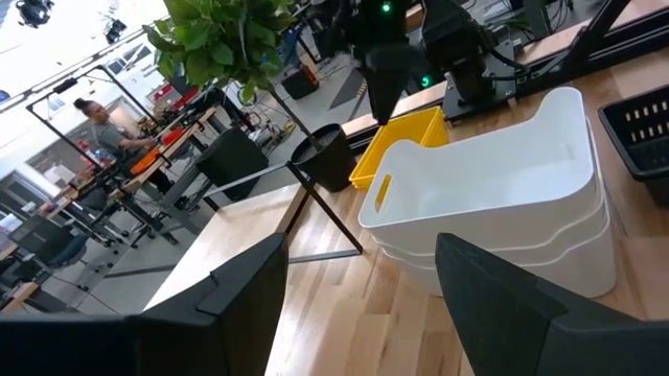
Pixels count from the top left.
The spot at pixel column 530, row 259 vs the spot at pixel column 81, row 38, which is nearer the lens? spot at pixel column 530, row 259
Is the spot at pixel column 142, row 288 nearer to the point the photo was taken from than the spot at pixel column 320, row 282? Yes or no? No.
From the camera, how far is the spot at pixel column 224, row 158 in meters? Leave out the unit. 3.53
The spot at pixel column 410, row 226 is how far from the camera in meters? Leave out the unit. 0.29
